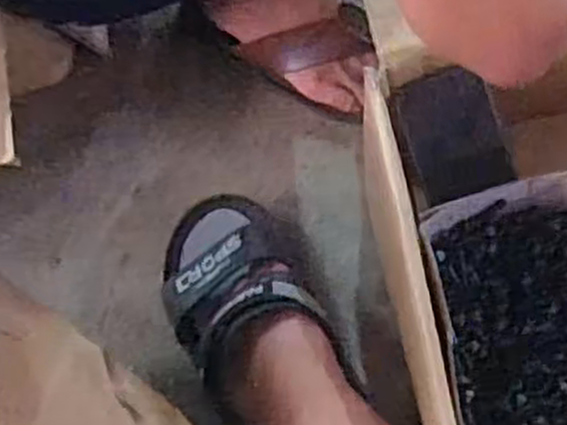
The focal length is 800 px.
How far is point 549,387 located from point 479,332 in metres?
0.060

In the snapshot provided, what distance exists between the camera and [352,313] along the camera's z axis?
0.644 metres

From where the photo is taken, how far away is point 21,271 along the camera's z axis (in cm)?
71.6

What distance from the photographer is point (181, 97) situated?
78.0 cm

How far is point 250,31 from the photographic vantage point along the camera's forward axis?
2.432 feet

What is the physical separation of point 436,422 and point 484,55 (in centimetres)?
26.4

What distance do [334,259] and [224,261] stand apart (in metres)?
0.093

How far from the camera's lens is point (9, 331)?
0.438m

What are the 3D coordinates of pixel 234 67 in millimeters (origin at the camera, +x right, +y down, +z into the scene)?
(-41, -137, 775)

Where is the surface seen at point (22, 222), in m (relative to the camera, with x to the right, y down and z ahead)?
(-0.211, 0.008, 0.731)

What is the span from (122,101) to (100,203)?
10.7 centimetres

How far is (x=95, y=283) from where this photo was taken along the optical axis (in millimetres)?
716

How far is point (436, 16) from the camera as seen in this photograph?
11.09 inches

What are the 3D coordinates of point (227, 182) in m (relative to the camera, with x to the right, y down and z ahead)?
(-0.044, -0.026, 0.722)

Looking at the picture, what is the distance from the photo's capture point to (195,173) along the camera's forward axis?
2.425 ft

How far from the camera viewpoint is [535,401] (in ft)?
1.669

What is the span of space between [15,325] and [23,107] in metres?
0.371
